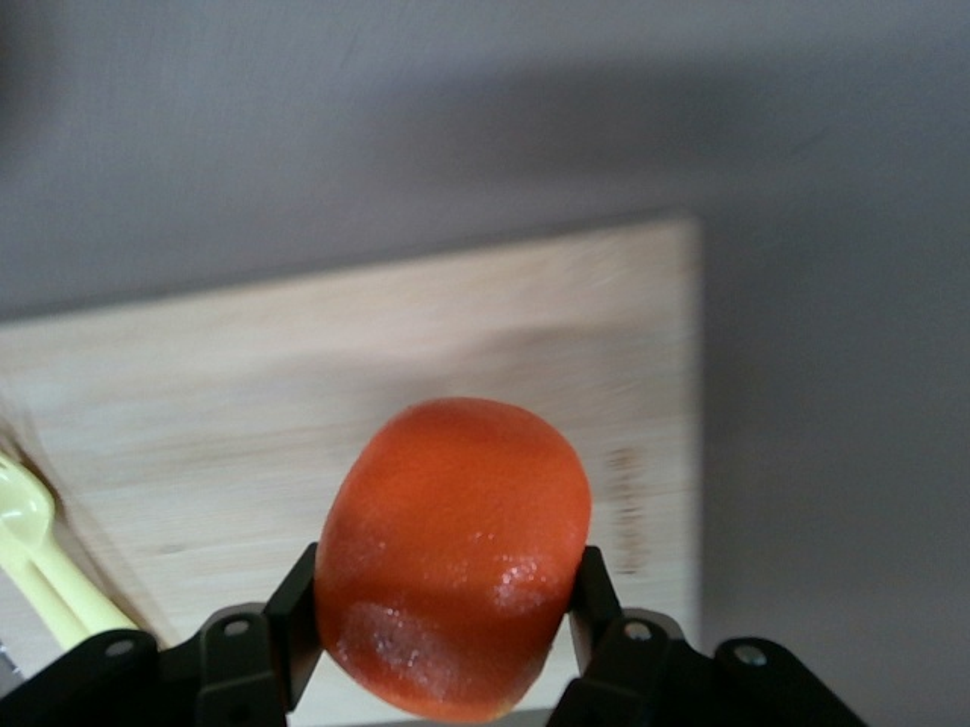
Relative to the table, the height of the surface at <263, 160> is 0.0 cm.
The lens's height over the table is 20.5 cm.
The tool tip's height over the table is 8.4 cm.
